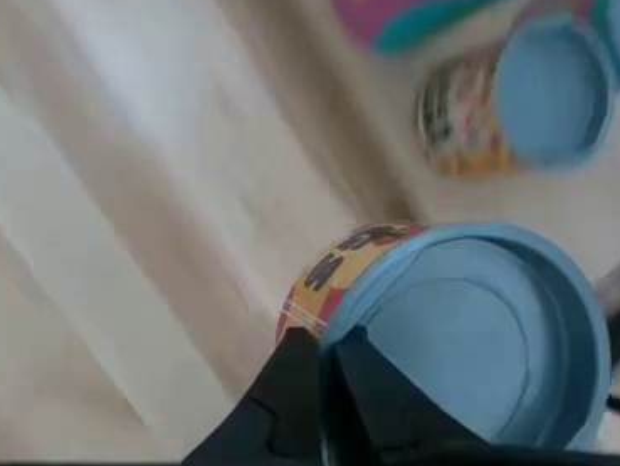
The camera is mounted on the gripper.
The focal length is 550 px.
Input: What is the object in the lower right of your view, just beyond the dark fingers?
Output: A round tub with a blue end
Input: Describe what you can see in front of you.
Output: I see a tub with a blue end and a yellow and red label close to my dark gripper fingers. A similar tub lies further back at the upper right, near something purple and teal at the top edge. They are on a pale, wood-like surface, and much of the view is blurry.
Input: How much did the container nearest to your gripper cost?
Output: I can't tell from the photo.
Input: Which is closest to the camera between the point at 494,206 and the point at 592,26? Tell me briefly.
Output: Should be the point at 592,26.
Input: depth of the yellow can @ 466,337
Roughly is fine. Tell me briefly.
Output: Close to 13 cm.
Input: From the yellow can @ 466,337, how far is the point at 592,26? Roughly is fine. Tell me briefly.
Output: Looks like 20 cm.
